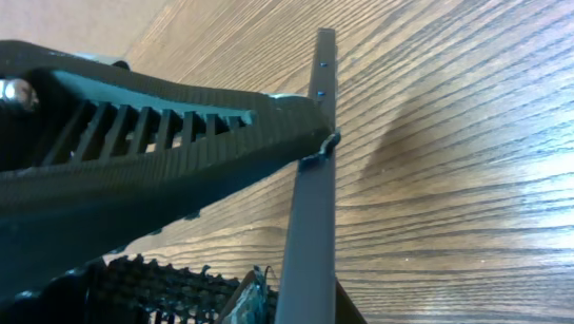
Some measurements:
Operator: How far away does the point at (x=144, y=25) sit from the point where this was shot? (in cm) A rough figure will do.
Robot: 58
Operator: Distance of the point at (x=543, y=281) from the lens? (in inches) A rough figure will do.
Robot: 6
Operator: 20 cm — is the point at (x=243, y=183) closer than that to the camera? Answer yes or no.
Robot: Yes.
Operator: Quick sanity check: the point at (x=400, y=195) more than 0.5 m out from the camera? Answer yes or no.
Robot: No.
